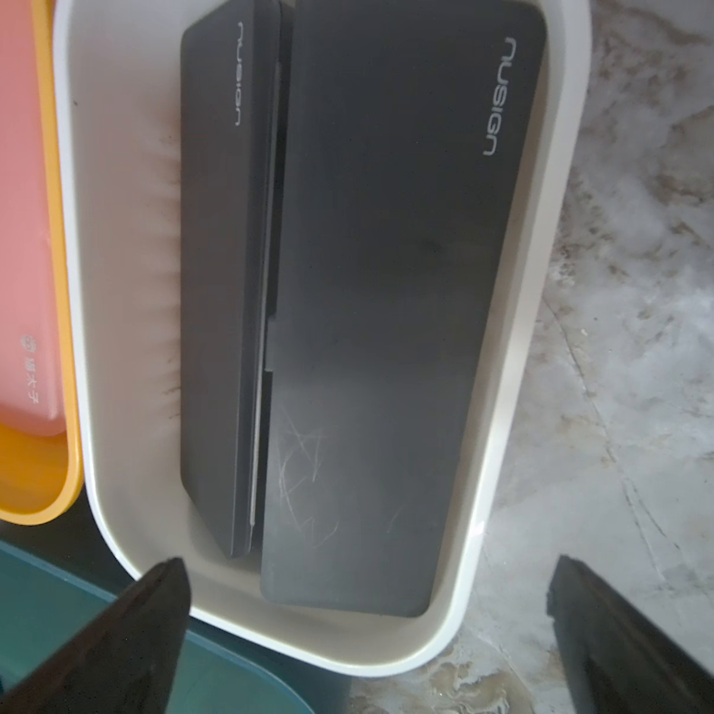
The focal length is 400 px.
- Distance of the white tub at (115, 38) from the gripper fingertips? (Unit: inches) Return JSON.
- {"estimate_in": 7.2}
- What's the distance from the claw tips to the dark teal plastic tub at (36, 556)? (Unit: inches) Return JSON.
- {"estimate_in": 7.7}
